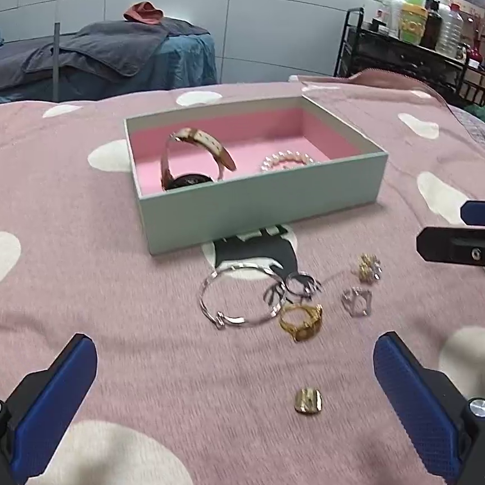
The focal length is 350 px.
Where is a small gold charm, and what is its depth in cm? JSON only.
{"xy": [310, 328], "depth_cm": 18.1}
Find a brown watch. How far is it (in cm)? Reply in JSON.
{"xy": [191, 135], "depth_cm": 25.6}
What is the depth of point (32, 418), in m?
0.065
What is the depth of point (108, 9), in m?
1.290
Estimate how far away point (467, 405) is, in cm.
6.3
